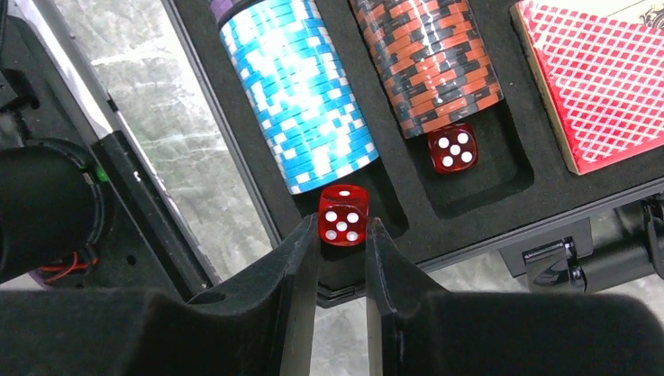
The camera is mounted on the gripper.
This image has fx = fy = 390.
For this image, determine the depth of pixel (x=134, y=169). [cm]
23.1

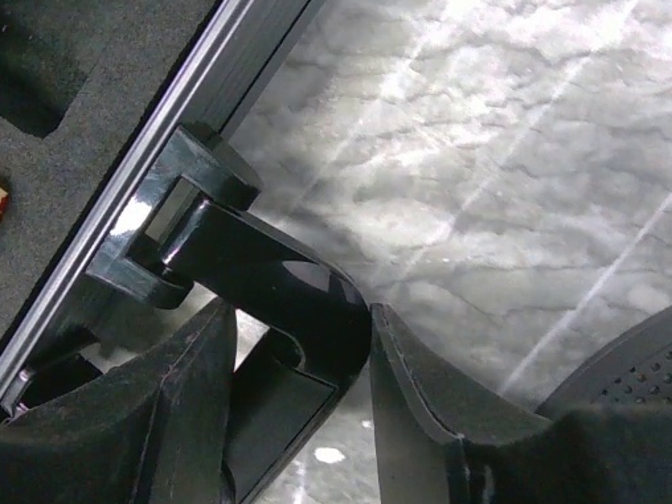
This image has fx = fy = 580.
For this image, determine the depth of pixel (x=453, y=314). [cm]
15.8

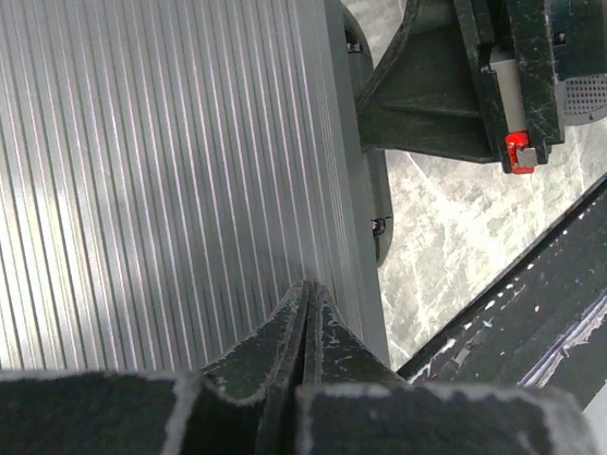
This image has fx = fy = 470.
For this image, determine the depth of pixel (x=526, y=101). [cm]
14.9

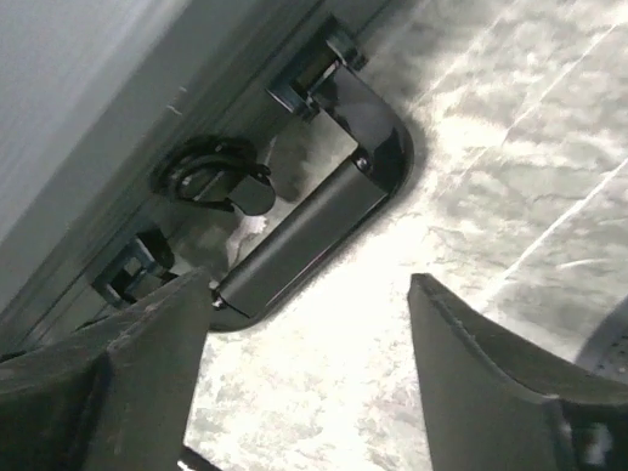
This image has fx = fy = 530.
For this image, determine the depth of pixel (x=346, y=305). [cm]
24.5

